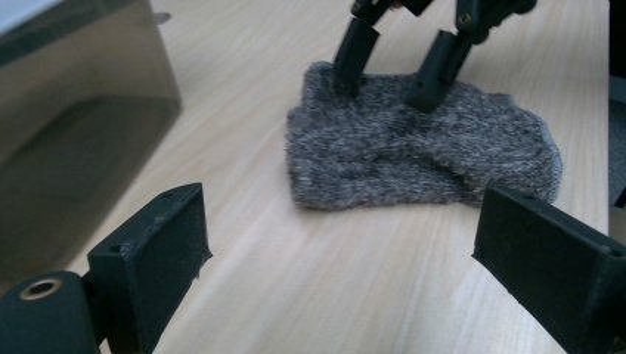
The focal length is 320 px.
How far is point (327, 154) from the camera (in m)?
0.20
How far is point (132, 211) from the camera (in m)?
0.22
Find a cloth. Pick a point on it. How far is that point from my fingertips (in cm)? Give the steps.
Where the fingertips would meet: pixel (340, 198), depth ≈ 11.4 cm
Cloth: pixel (414, 155), depth ≈ 20.3 cm
Forward = object depth - fingertip depth = 20.3 - 11.4 = 8.9 cm
Right of the fingertips ≈ 5.4 cm
Down from the fingertips ≈ -2.1 cm
Total distance = sqrt(forward^2 + right^2 + down^2) = sqrt(8.9^2 + 5.4^2 + (-2.1)^2) = 10.6 cm
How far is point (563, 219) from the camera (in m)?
0.07
